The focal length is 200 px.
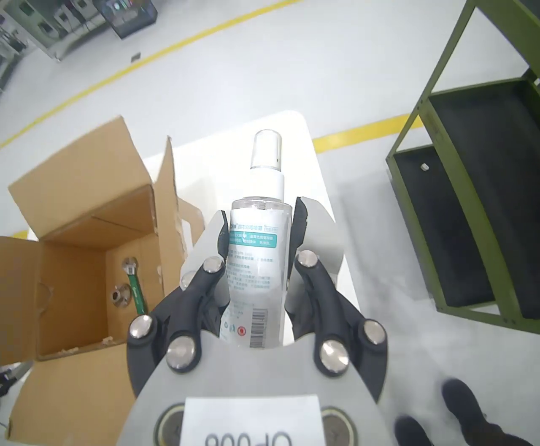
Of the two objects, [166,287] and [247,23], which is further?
[247,23]

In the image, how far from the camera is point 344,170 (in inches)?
43.96

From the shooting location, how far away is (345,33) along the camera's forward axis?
1.509m

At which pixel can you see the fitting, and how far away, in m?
(118, 296), 0.460 m

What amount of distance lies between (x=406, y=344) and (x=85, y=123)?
9.652 feet

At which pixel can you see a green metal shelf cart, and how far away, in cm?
(464, 189), 49.8 cm

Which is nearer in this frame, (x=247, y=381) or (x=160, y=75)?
(x=247, y=381)

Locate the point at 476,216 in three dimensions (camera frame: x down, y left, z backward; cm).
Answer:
(0.5, -54.4, -46.3)

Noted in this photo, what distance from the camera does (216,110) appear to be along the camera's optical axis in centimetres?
153.2

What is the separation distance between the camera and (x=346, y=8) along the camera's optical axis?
1619 millimetres

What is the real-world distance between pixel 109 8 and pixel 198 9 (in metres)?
0.953

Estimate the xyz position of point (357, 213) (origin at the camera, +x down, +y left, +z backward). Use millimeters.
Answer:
(-7, -491, -1016)

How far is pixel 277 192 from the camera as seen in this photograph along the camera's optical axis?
0.123 m

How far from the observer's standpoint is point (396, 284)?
2.890ft

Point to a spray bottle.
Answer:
(264, 186)

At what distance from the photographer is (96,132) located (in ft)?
1.078

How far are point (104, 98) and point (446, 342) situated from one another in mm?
3148

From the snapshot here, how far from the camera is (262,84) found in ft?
4.977

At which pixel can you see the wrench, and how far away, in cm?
(135, 284), 47.1 cm

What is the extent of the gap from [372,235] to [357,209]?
15.0cm

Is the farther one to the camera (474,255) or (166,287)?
(474,255)
